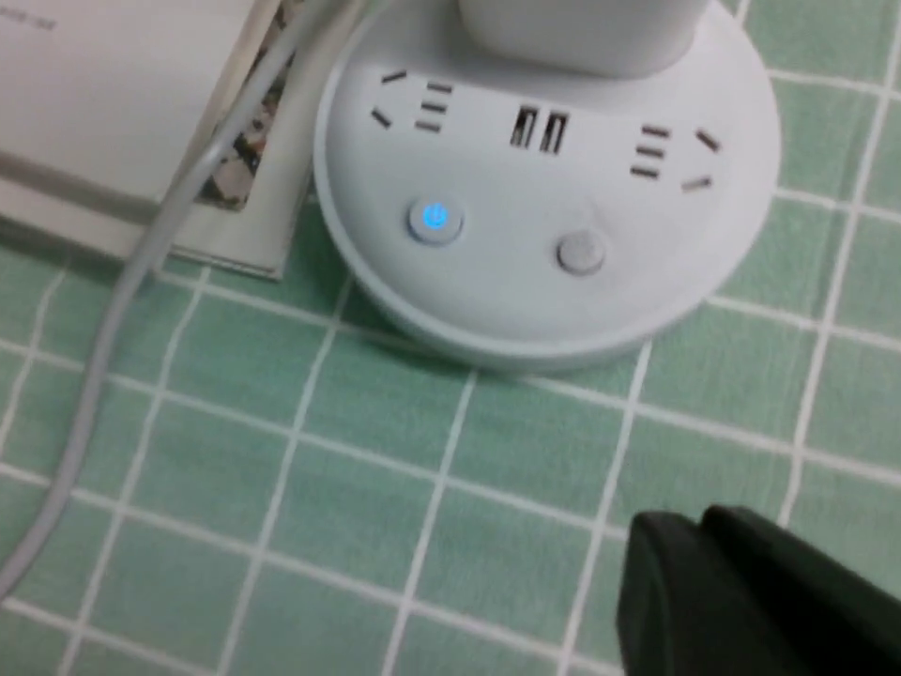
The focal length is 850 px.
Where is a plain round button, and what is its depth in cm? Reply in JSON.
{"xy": [434, 217], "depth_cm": 24.4}
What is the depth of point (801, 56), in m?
0.28
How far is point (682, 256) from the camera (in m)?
0.24
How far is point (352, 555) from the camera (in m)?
0.26
